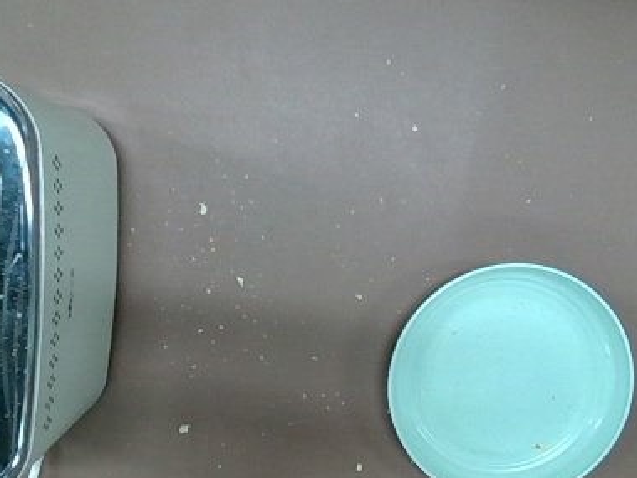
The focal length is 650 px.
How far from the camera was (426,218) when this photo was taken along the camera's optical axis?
1.745 feet

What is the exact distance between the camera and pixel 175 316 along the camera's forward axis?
1.736 feet

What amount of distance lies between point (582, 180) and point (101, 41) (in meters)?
0.400

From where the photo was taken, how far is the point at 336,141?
526 millimetres

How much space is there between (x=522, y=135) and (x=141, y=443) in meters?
0.404

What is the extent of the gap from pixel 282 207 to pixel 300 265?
0.050 meters

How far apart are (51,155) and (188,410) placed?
258mm

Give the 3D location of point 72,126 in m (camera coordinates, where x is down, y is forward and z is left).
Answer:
(-0.073, 0.422, 0.161)

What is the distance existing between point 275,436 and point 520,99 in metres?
0.340

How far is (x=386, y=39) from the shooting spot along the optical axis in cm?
52.2

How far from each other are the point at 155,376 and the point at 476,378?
0.877ft

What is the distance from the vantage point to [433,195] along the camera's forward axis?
0.531m

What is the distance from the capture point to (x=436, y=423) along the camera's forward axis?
0.537 meters

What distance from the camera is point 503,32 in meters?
0.524

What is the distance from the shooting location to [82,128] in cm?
44.4

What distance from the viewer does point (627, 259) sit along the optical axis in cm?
54.0

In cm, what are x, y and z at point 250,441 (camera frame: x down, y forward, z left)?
(17.2, 53.8, 5.8)

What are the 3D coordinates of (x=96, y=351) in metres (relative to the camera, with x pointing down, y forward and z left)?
(0.084, 0.474, 0.166)
